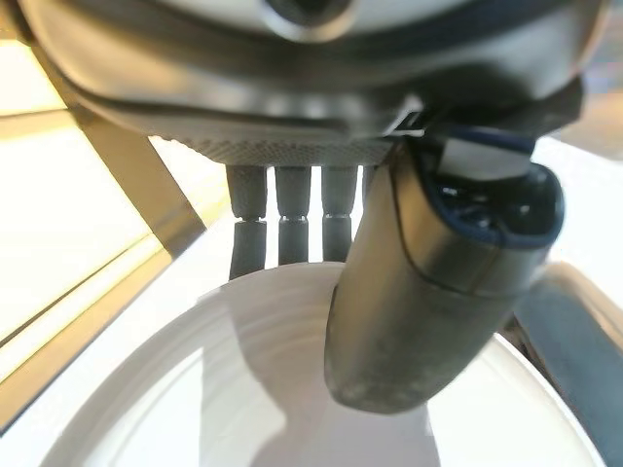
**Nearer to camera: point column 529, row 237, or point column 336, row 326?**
Point column 529, row 237.

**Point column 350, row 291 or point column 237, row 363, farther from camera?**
Point column 237, row 363.

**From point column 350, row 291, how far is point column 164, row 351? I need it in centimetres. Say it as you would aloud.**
Seven centimetres.

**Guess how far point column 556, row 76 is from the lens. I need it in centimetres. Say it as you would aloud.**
Five centimetres.

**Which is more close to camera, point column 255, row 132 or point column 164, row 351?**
Point column 255, row 132.

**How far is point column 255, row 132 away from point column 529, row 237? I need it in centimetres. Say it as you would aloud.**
Six centimetres.

